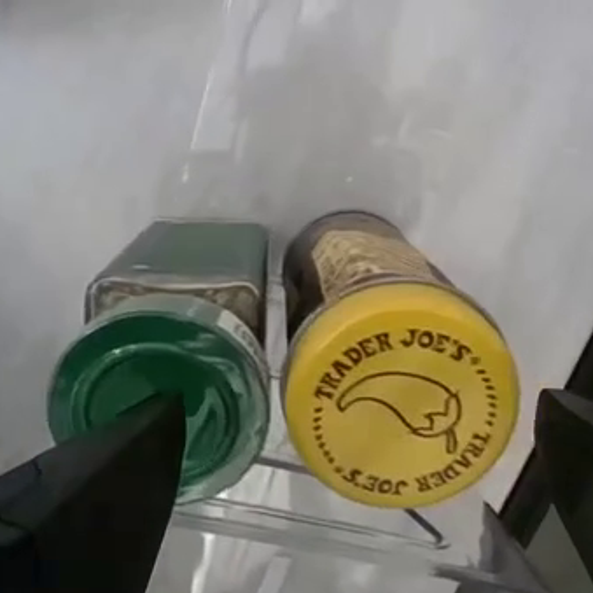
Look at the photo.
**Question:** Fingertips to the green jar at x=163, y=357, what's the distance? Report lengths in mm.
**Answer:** 41 mm

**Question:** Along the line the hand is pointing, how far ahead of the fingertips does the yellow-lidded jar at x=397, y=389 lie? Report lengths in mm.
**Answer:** 6 mm

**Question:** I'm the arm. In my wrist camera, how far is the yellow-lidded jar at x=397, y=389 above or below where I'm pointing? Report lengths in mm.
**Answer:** up: 3 mm

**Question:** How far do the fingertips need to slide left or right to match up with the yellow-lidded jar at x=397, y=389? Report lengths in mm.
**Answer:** right: 6 mm

